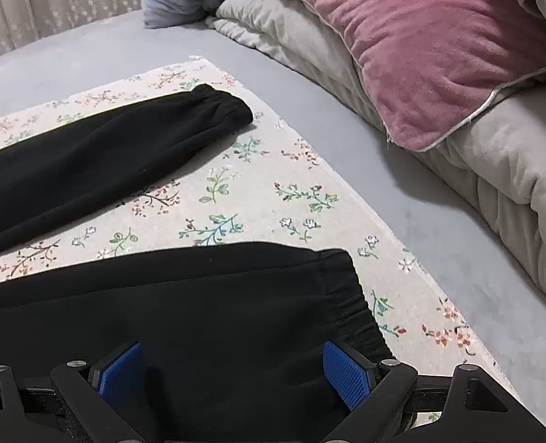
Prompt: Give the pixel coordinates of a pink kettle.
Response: Not found.

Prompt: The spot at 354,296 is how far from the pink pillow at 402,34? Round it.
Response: Around 19 cm.

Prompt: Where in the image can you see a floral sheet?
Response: 234,197

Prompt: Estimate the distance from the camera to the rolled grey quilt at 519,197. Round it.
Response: Around 20 cm.

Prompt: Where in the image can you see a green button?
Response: Not in frame.

